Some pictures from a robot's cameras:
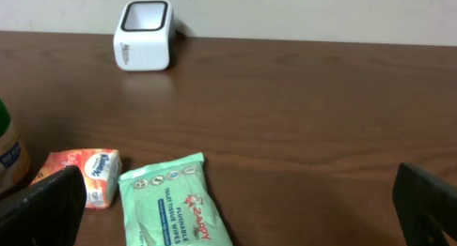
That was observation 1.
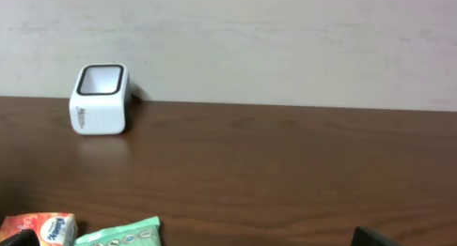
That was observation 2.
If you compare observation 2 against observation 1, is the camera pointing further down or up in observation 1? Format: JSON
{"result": "down"}
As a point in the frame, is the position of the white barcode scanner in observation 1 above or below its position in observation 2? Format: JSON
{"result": "above"}
